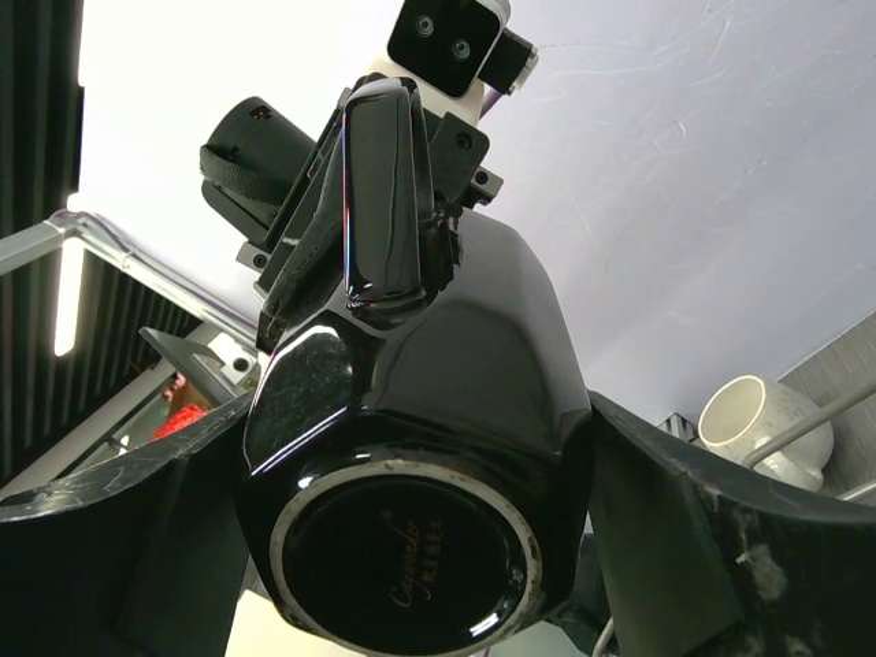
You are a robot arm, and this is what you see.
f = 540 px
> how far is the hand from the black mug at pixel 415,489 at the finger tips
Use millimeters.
67
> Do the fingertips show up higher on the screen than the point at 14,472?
yes
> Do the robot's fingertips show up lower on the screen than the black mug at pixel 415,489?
no
